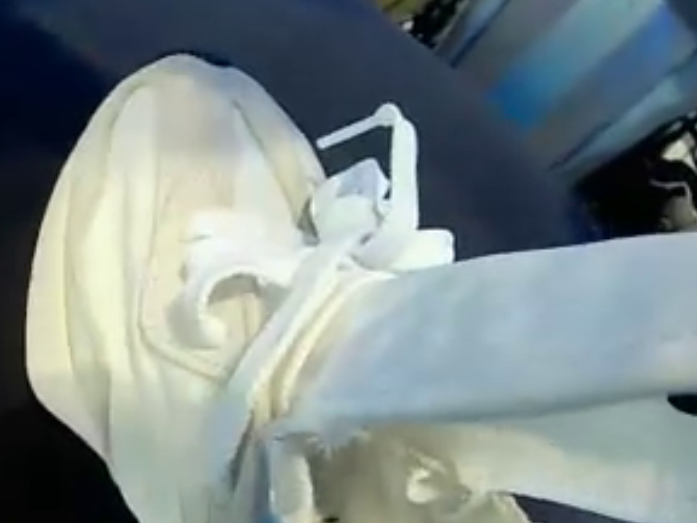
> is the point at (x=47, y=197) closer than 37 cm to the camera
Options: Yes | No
Yes
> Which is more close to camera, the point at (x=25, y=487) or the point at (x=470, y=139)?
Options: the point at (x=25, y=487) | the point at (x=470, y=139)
the point at (x=25, y=487)
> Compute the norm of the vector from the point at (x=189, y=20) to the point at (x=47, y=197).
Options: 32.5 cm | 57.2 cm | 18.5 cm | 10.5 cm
18.5 cm
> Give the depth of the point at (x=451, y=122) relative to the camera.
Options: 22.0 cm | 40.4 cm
40.4 cm
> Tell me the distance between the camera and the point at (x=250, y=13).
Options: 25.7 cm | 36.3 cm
36.3 cm
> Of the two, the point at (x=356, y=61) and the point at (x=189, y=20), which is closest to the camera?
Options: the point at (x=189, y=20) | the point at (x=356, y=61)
the point at (x=189, y=20)
